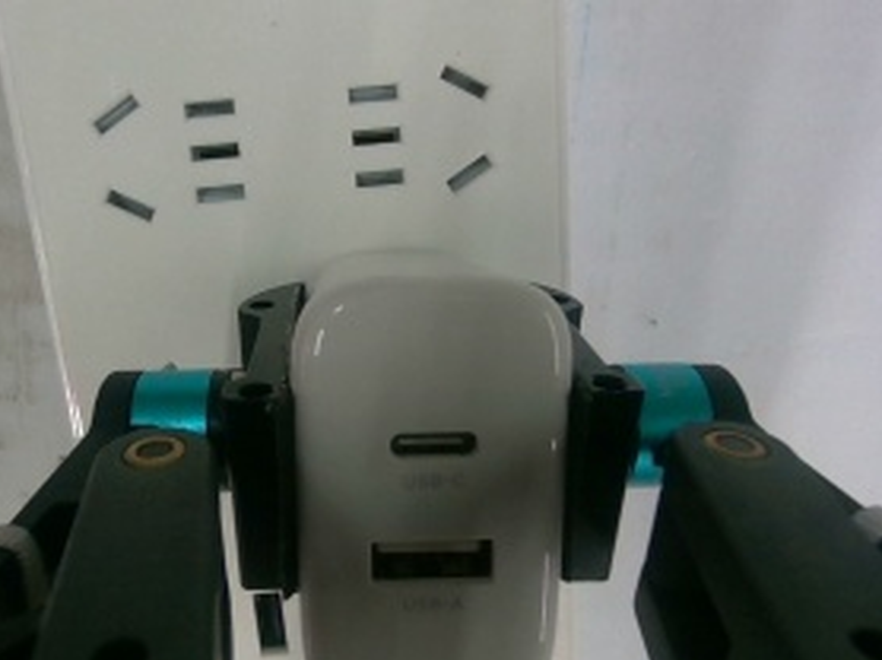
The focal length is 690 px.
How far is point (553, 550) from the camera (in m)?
0.09
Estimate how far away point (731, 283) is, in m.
0.14
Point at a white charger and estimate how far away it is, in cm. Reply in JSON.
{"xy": [429, 379], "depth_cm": 8.5}
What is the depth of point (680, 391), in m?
0.09
